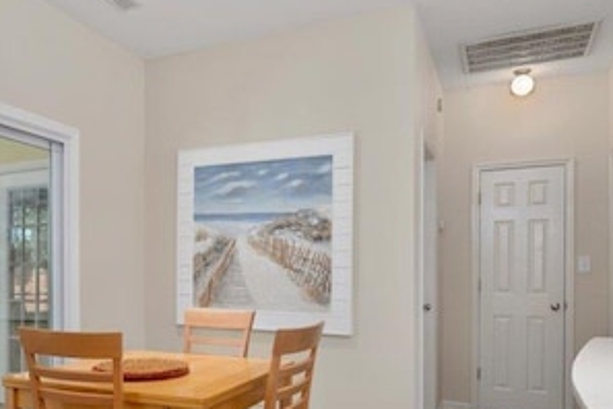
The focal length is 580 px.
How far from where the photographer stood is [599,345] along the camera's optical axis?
2071 millimetres

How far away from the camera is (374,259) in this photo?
3.63 metres

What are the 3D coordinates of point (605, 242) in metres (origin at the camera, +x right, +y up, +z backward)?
(2.19, -0.33, -4.89)

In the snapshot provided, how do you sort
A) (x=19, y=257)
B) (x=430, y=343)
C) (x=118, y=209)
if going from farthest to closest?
(x=430, y=343) > (x=118, y=209) > (x=19, y=257)

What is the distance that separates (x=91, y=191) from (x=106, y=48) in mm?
989

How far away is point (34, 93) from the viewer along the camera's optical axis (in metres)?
3.17

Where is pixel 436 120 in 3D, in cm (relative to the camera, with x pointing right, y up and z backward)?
(93, 61, -478)

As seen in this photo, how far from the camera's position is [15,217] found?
3.16 m

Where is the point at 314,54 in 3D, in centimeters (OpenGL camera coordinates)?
(1, 93, -388)

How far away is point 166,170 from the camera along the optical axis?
4.13 metres

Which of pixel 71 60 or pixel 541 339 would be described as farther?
pixel 541 339

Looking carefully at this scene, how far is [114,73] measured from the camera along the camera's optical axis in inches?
155

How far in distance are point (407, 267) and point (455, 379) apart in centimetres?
206

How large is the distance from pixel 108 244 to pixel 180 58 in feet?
4.76

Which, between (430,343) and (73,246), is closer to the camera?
(73,246)

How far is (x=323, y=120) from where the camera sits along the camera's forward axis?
3.81 meters

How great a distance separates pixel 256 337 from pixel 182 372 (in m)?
1.63

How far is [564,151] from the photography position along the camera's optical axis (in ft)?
16.7

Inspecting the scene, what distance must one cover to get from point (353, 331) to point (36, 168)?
217 cm

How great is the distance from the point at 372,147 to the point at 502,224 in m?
1.99

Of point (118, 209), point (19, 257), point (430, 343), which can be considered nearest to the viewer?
point (19, 257)

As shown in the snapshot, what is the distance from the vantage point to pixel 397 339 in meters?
3.53

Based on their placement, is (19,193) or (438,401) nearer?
(19,193)
